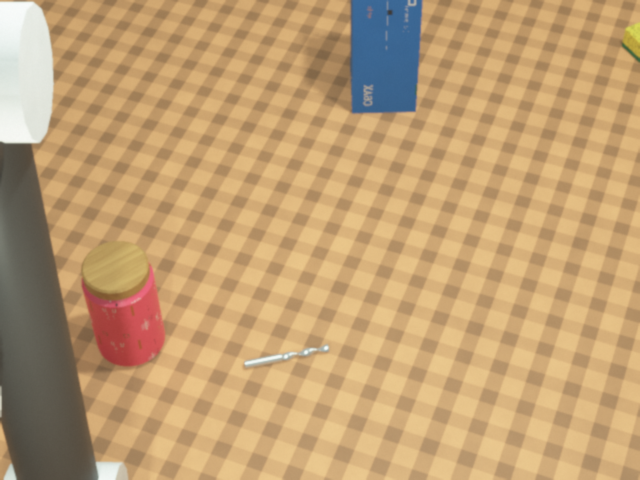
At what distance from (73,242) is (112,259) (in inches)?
7.51

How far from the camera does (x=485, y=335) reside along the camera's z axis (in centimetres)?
127.0

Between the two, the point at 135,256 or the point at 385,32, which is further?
the point at 385,32

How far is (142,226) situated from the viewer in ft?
4.493

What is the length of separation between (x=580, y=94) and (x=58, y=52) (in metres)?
0.640

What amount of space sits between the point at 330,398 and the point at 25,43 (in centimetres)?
60.4

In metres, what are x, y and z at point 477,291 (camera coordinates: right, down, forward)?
(0.164, 0.054, 1.306)

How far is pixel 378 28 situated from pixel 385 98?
10.7cm

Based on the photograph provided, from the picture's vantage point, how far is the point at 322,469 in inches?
46.26

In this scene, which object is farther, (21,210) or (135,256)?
(135,256)

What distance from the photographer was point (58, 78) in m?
1.522

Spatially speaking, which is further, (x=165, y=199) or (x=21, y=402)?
(x=165, y=199)

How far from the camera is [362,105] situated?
1.465m

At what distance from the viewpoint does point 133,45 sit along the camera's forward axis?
1558 millimetres

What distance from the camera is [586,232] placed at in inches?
53.31

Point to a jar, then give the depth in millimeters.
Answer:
(123, 303), 1170 millimeters

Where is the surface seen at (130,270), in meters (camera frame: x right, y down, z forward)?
(-0.177, 0.029, 1.171)

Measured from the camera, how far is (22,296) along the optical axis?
82.2cm
